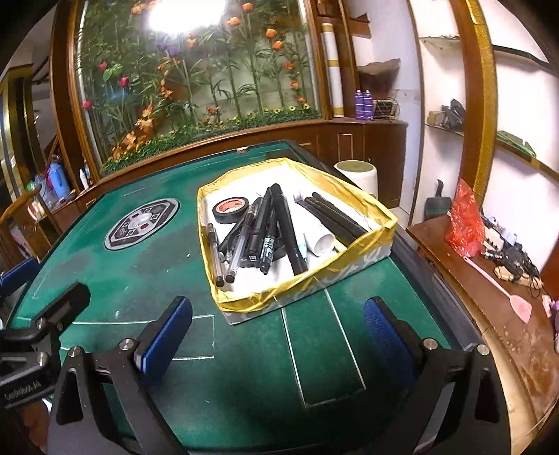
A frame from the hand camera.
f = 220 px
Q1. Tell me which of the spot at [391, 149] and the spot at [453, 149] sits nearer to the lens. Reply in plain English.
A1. The spot at [453, 149] is in front.

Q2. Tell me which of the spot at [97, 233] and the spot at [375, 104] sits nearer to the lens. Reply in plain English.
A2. The spot at [97, 233] is in front.

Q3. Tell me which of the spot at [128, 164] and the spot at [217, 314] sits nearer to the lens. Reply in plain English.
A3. The spot at [217, 314] is in front.

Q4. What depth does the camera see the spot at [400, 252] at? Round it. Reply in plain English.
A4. Depth: 8 inches.

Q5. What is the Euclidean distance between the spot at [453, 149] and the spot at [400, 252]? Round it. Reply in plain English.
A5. About 47 inches apart.

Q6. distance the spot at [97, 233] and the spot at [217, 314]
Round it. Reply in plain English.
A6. Approximately 18 inches.

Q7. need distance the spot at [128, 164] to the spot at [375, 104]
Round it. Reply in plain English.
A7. That's roughly 72 inches.

